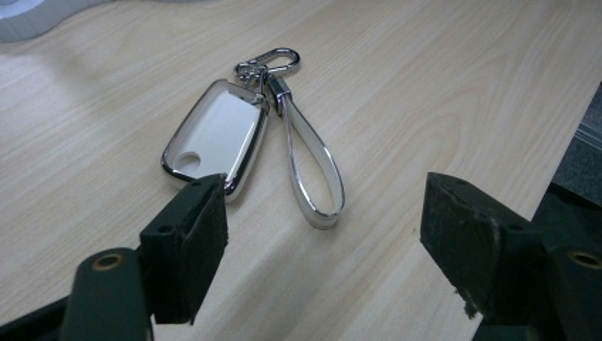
> Figure out whether the loop strap located at 313,178 or the spot at 274,255 is nearer the camera.
The spot at 274,255
> For this image, is the camera closer to the silver key fob located at 212,134 or not, when compared with the spot at 61,23?
Yep
> Based on this photo, what's the distance between the silver key fob located at 212,134 and the spot at 61,23? Report lengths in cm.
15.2 centimeters
